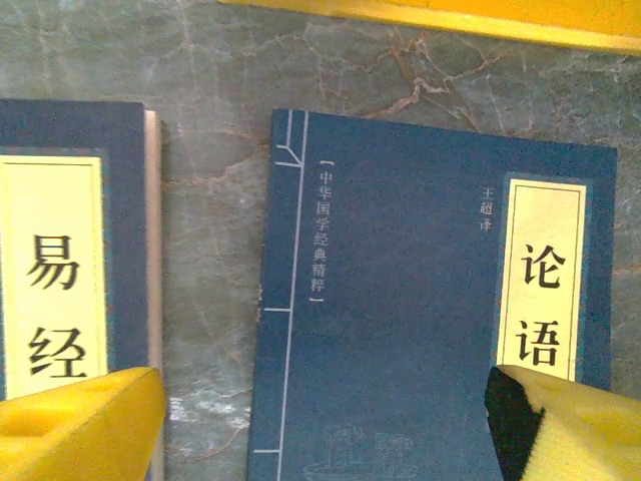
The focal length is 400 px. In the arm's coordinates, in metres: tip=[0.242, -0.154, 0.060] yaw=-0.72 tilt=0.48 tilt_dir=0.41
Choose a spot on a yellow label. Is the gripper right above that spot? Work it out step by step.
Yellow label: at (546, 210)
Spot straight below the gripper: (295, 341)
Offset right in the image: about 0.095 m
Offset up in the image: about 0.043 m
Image right, in the arm's axes = (cos(yaw), sin(yaw)) = (cos(-0.72), sin(-0.72)) = (0.752, -0.659)
Image up, in the arm's axes = (-sin(yaw), cos(yaw)) = (0.659, 0.752)
Move = offset right * image right + offset up * image up = 0.095 * (0.752, -0.659) + 0.043 * (0.659, 0.752) = (0.100, -0.030) m
Goal = tip + move = (0.242, -0.154) + (0.100, -0.030) = (0.342, -0.184) m
Distance to move = sqrt(0.100^2 + (-0.030)^2) = 0.104 m
Lined up (within 0.02 m)? 0.104 >= 0.02, so no
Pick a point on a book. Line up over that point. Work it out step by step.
Book: at (435, 256)
Spot straight below the gripper: (295, 341)
Offset right in the image: about 0.051 m
Offset up in the image: about 0.027 m
Image right, in the arm's axes = (cos(yaw), sin(yaw)) = (cos(-0.72), sin(-0.72)) = (0.752, -0.659)
Image up, in the arm's axes = (-sin(yaw), cos(yaw)) = (0.659, 0.752)
Move = offset right * image right + offset up * image up = 0.051 * (0.752, -0.659) + 0.027 * (0.659, 0.752) = (0.056, -0.013) m
Goal = tip + move = (0.242, -0.154) + (0.056, -0.013) = (0.298, -0.167) m
Distance to move = sqrt(0.056^2 + (-0.013)^2) = 0.057 m
Lined up already (within 0.02 m)? 0.057 >= 0.02, so no
